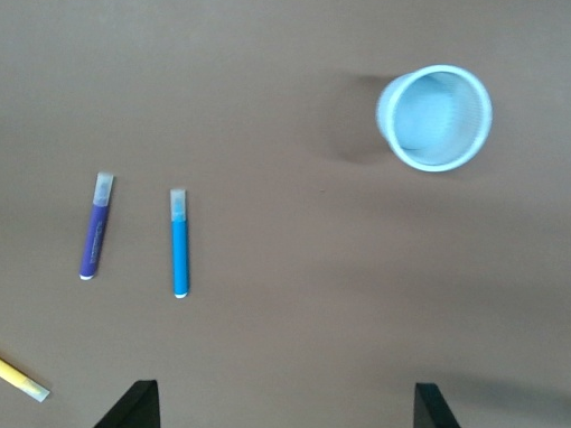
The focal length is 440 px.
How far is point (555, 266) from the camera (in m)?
0.53
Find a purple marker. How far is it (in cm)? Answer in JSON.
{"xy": [100, 211], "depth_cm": 48.2}
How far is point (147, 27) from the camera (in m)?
0.43
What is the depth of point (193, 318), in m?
0.54
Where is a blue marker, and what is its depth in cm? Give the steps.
Position in the image: (179, 233)
Edges: (177, 189), (182, 297)
Size in pixels = sqrt((182 - 177)^2 + (297 - 189)^2) = 108 px
Physical size ≈ 13.0 cm
Depth = focal length * physical size / size in pixels = 440 * 13.0 / 108 = 53.0 cm
